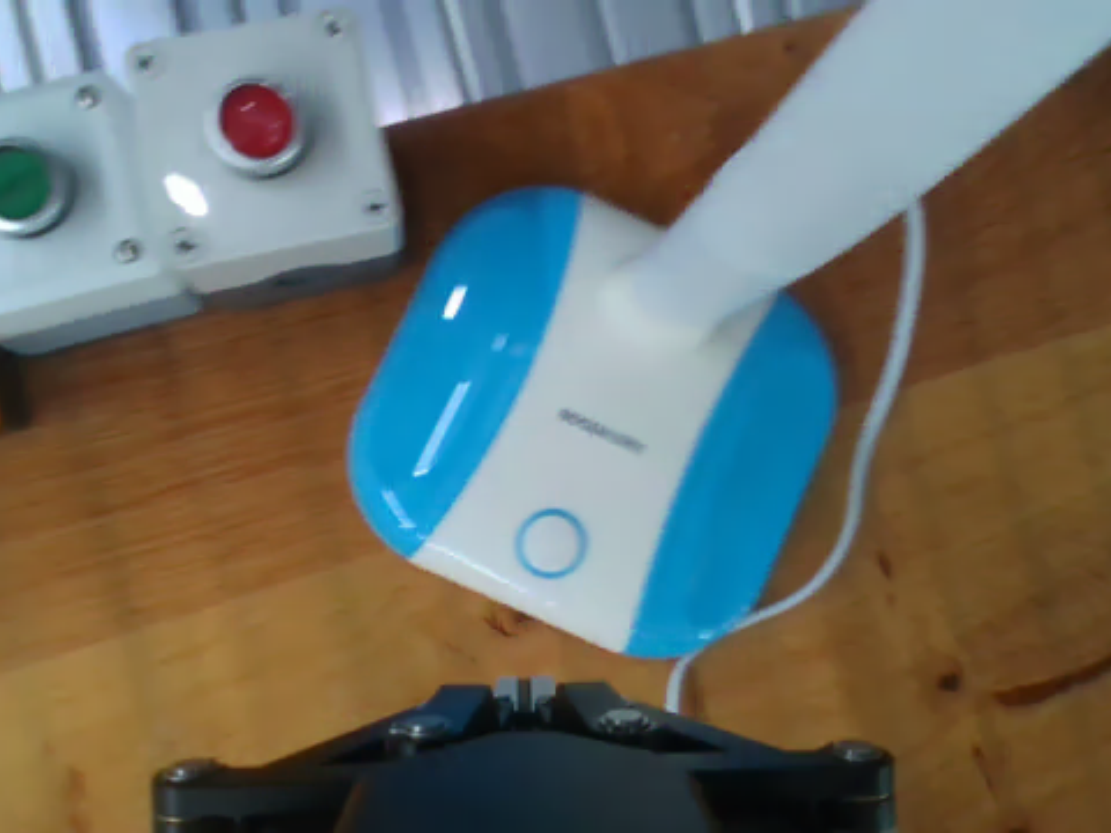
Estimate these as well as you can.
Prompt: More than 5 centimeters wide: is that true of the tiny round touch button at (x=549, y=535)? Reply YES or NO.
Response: NO

